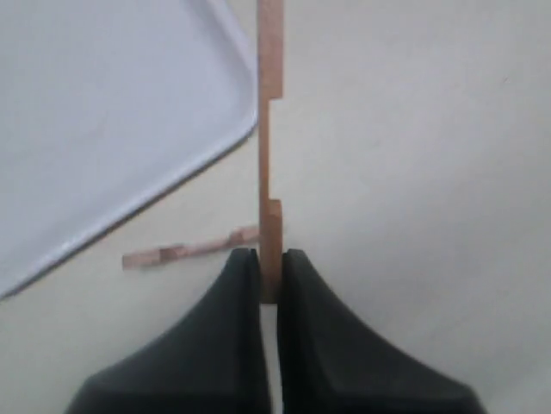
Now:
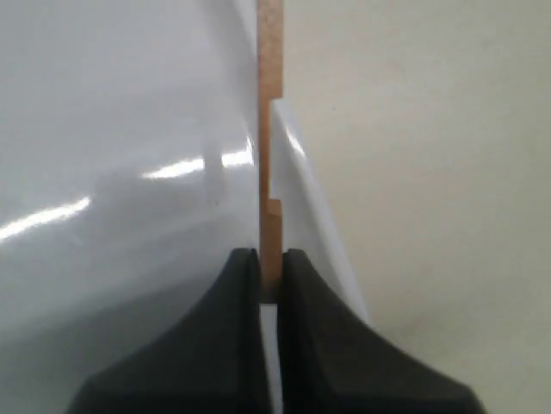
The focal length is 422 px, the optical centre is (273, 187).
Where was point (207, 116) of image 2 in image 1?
out of view
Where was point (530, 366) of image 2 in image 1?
[416, 81]
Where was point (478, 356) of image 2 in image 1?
[363, 80]
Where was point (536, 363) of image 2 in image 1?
[422, 79]
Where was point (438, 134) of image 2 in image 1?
out of view
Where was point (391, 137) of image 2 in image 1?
out of view
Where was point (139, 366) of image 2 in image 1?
on the gripper
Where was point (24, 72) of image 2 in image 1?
out of view
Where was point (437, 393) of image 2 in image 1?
on the gripper
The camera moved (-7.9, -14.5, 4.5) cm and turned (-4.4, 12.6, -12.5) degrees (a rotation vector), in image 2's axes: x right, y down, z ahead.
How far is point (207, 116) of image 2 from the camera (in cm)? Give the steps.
In image 1: out of view, so can't triangulate
Depth by eye ≈ 16.7 cm
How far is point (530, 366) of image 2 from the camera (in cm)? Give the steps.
In image 1: (416, 81)
Lens distortion: small
Without the rotation = (416, 81) rotated by (4.4, -12.6, 12.5) degrees = (343, 75)
Shift in y = 75 − 366 = -291 px
Pixels from centre = 75 − 187 = -112 px
Depth = (focal length × move down − pixels from centre × move ahead) ÷ shift = (422 × (-14.5) − (-112) × 4.5) ÷ (-291) = (-6119 − (-504)) ÷ (-291) = -5615 ÷ (-291) = 19.3 cm
